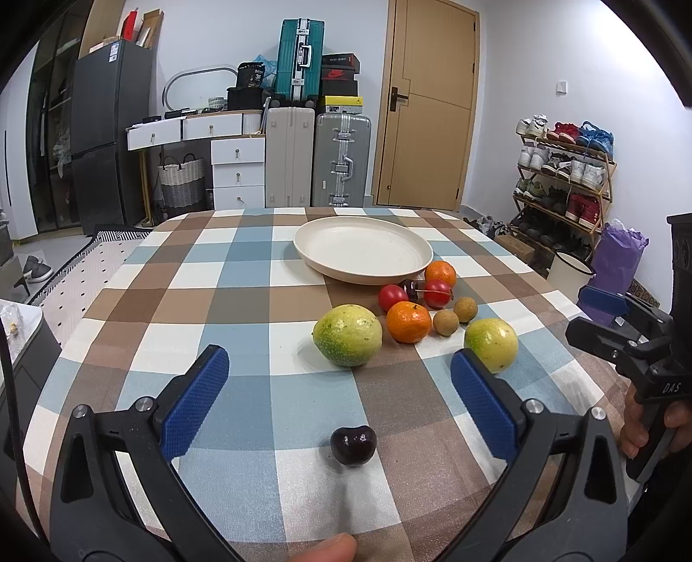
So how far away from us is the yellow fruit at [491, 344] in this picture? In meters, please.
0.212 meters
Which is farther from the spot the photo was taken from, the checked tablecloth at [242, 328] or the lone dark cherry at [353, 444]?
the checked tablecloth
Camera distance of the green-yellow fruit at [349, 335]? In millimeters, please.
213 millimeters
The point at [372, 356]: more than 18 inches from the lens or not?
no
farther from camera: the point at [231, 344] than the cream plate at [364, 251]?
no
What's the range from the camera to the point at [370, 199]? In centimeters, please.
247.0 centimeters
